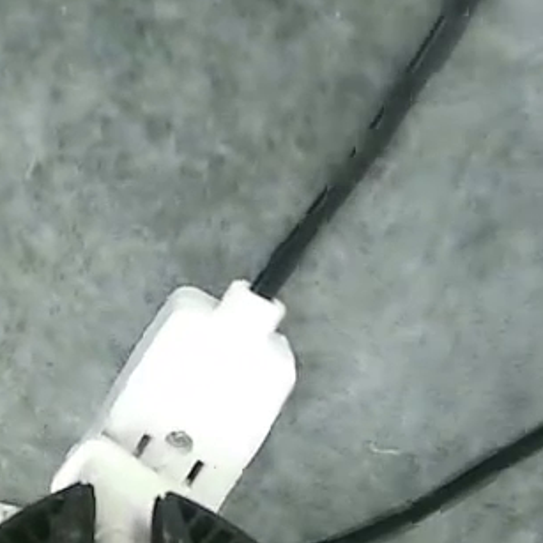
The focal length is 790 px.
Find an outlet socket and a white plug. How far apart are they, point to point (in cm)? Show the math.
Outlet socket: at (191, 393), depth ≈ 14.2 cm
White plug: at (119, 490), depth ≈ 13.9 cm
Difference across the image ≈ 2.1 cm
Depth difference = 14.2 − 13.9 = 0.3 cm
Straight-line distance = √(difference across the image² + depth difference²) = √(2.1² + 0.3²) = 2.1 cm
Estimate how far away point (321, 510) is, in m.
0.184
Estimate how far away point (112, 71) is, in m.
0.145
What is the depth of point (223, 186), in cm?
15.3
